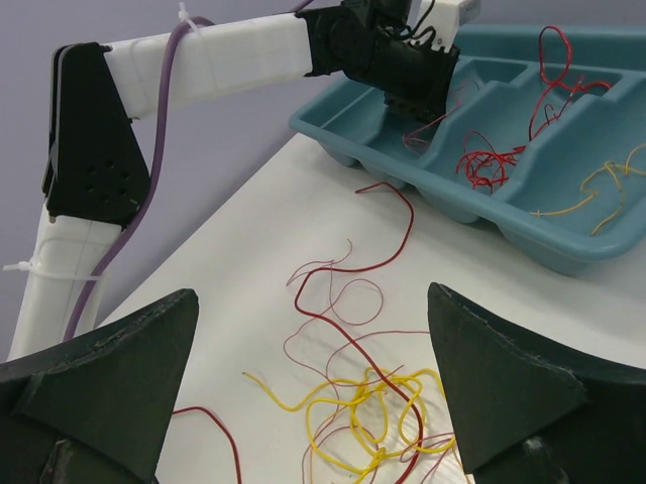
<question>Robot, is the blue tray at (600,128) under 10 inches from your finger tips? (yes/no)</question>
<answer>no</answer>
